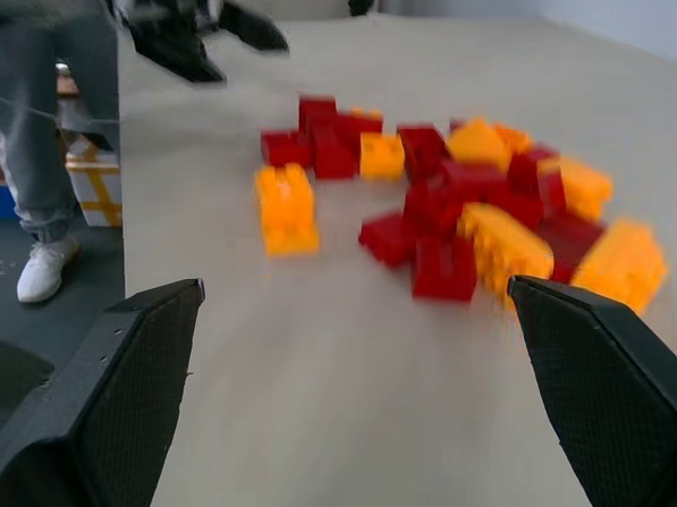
[INFO] the spot at (311, 178) depth (from camera): 33.1 cm
[INFO] the spot at (222, 137) observed depth: 37.7 cm
[INFO] depth to the spot at (601, 264): 21.3 cm
[INFO] the spot at (121, 453) camera range: 6.3 cm
[INFO] depth reading for the spot at (627, 420): 6.4 cm
[INFO] the spot at (627, 420) / the spot at (33, 65) distance: 111.4 cm
[INFO] the spot at (33, 65) camera depth: 87.9 cm
